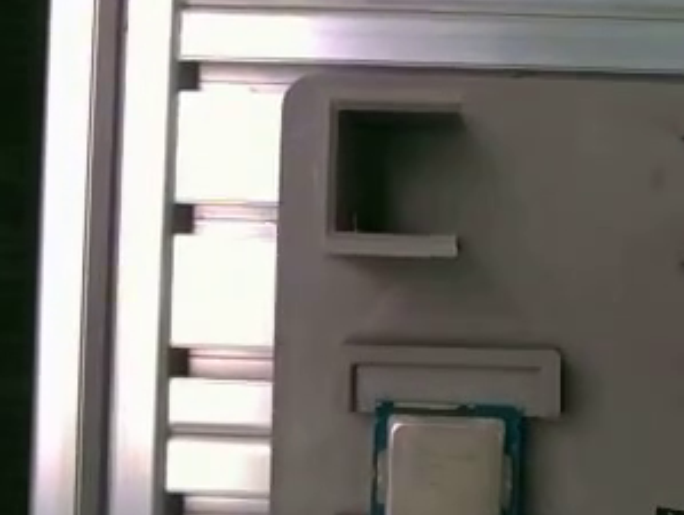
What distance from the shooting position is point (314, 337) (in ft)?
0.814

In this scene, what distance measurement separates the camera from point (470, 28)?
249 mm

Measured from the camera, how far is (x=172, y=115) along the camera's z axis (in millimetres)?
258

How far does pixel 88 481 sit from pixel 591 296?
0.488ft

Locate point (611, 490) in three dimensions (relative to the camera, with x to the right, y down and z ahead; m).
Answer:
(0.073, 0.063, 0.241)

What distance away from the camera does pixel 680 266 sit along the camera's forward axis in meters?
0.237

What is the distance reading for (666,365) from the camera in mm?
238

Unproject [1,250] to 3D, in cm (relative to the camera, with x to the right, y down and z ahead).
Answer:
(-41.3, -1.0, 114.7)

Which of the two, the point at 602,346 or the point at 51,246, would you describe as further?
the point at 51,246

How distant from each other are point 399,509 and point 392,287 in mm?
57

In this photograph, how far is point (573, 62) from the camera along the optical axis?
246 mm

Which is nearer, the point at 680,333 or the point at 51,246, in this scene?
the point at 680,333

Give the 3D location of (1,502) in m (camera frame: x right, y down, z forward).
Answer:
(-0.410, 0.295, 1.154)

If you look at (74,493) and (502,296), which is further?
(74,493)

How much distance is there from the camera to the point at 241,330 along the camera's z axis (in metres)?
0.258

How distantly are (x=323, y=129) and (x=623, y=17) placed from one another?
0.322ft

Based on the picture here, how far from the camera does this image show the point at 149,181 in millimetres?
259

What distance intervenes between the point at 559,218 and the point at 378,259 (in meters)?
0.050

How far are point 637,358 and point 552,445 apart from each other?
1.28 inches

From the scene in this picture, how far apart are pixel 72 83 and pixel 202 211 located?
51 millimetres

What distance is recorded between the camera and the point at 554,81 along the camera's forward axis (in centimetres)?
24.1
